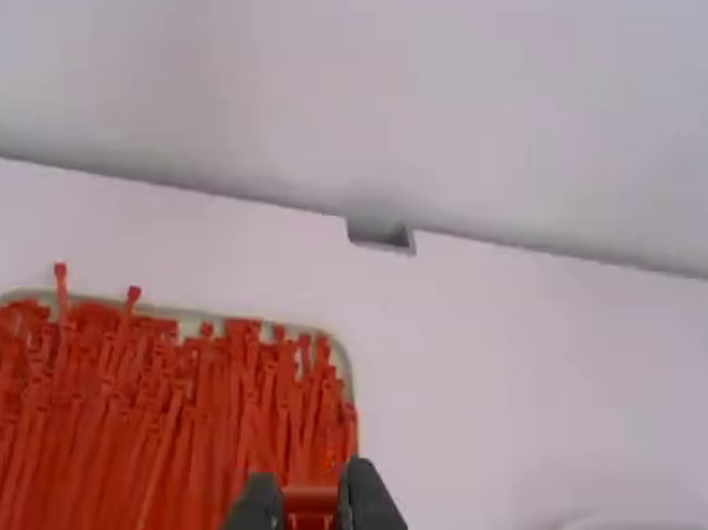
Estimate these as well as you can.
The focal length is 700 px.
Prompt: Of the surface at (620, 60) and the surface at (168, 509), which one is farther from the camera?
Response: surface at (620, 60)

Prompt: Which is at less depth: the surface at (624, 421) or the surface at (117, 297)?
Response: surface at (117, 297)

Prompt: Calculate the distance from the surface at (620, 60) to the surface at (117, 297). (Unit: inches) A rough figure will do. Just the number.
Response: 17

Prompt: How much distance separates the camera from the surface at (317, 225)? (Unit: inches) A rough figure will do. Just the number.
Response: 25

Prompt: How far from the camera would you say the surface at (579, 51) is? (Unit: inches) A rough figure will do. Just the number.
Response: 22

